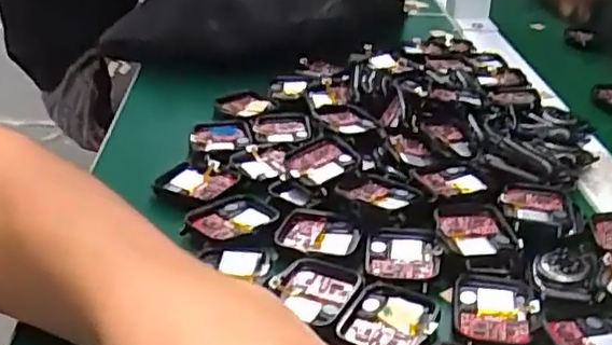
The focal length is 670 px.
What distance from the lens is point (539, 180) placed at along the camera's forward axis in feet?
1.195

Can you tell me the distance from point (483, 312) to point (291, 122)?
0.715 feet

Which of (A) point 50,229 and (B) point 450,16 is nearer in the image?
(A) point 50,229

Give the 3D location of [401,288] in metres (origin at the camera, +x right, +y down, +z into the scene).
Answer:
(0.044, 0.053, 0.304)

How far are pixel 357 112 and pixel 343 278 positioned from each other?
174 millimetres

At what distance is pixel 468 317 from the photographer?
11.34 inches

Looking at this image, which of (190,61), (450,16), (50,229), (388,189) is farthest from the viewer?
(450,16)

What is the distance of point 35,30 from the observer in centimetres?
107.8

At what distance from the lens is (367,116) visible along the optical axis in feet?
1.476

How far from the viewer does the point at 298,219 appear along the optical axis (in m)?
0.359

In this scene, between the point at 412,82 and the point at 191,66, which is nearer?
the point at 412,82

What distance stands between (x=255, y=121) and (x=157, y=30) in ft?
0.468

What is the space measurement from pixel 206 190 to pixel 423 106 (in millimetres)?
159

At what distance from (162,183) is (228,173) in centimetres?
3.8

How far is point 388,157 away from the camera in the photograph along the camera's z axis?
395 mm

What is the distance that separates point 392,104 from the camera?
446mm

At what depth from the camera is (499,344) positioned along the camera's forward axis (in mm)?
272

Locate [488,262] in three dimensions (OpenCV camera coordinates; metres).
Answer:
(0.087, 0.043, 0.311)

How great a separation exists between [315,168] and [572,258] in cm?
15.2

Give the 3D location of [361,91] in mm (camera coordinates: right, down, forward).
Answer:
(39, -57, 474)

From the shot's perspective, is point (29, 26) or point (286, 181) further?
point (29, 26)

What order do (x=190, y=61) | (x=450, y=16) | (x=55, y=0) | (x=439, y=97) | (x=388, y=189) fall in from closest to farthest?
1. (x=388, y=189)
2. (x=439, y=97)
3. (x=190, y=61)
4. (x=450, y=16)
5. (x=55, y=0)

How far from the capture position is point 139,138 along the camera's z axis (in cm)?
64.2
